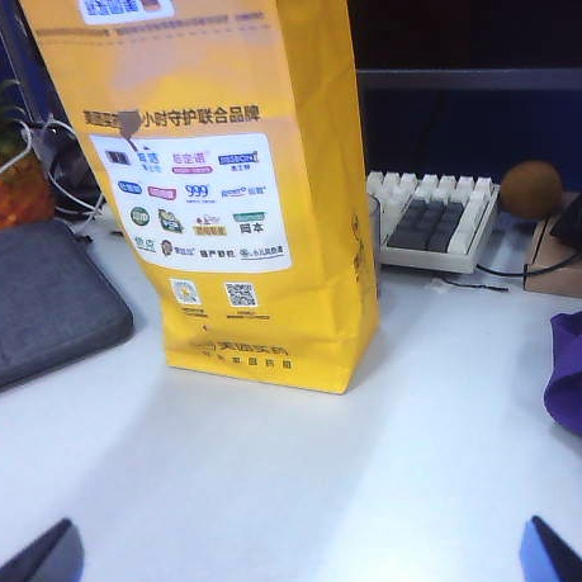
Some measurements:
left or right to line up w/ the bag @ (212, 110)? Tell me briefly.
Horizontally, the bag @ (212, 110) is offset from the gripper to the left.

Please estimate how far the bag @ (212, 110) lies ahead of the gripper tips along its pointing axis. (in metres) Tell me briefly.
Looking down the gripper's axis, the fingertips are behind the bag @ (212, 110) by 0.252 meters.

